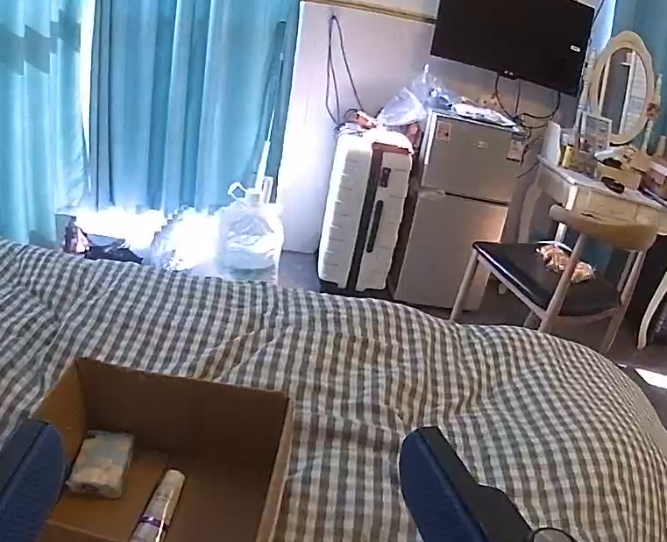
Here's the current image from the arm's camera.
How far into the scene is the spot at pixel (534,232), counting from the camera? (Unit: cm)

242.7cm

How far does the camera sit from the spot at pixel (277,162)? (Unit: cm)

242.5cm

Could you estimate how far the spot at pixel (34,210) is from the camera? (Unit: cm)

181.7cm

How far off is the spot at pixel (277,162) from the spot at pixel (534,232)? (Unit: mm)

1239mm

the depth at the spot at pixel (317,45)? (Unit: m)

2.202m

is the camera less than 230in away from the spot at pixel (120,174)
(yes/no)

yes

